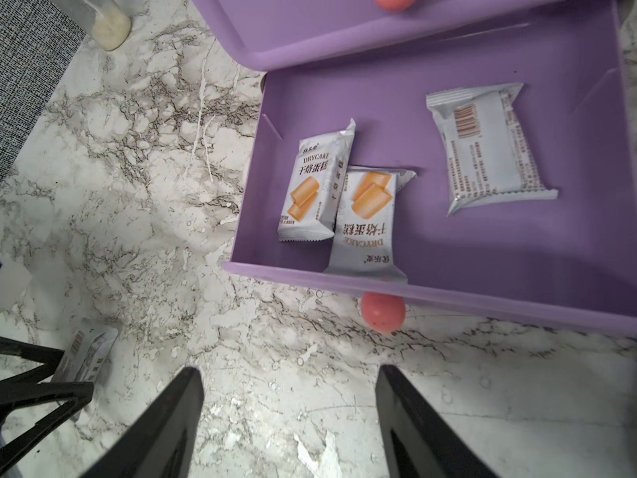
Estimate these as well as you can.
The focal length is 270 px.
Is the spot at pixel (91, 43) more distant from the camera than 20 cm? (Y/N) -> Y
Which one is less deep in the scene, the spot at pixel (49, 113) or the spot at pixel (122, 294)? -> The spot at pixel (122, 294) is closer.
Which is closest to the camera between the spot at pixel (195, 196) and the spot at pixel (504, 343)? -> The spot at pixel (504, 343), it seems.
